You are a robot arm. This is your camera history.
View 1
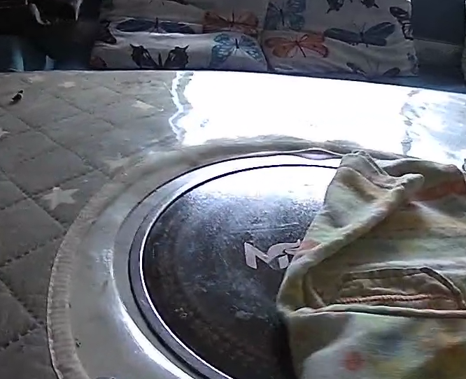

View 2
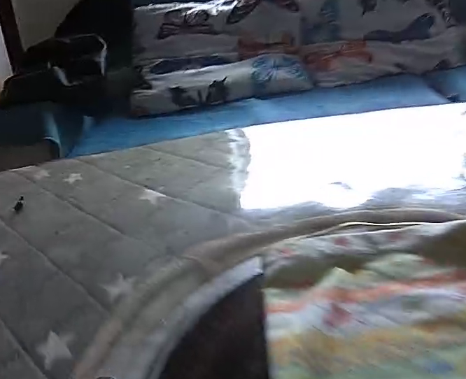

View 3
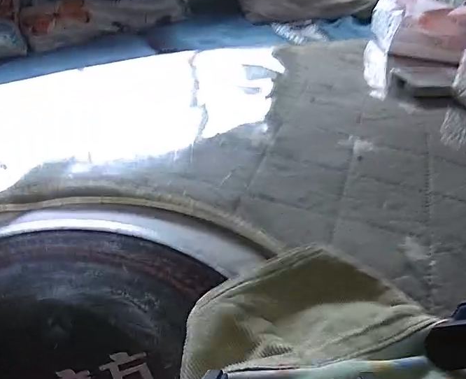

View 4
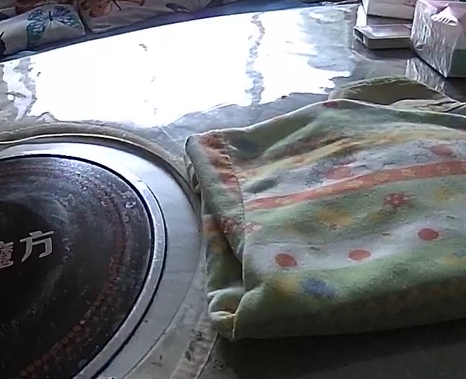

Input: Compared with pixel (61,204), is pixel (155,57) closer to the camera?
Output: no
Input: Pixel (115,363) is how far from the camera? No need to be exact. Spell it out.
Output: twenty-one centimetres
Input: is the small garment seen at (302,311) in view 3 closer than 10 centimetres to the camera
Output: no
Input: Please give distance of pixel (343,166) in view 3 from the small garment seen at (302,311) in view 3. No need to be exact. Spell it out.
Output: fifteen centimetres
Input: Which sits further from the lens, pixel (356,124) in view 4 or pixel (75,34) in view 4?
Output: pixel (75,34) in view 4
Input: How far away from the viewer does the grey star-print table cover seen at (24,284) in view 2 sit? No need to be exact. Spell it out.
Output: thirty-four centimetres
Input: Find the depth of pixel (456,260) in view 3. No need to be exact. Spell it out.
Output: twenty-six centimetres
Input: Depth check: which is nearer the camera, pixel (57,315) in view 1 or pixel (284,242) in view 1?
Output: pixel (57,315) in view 1
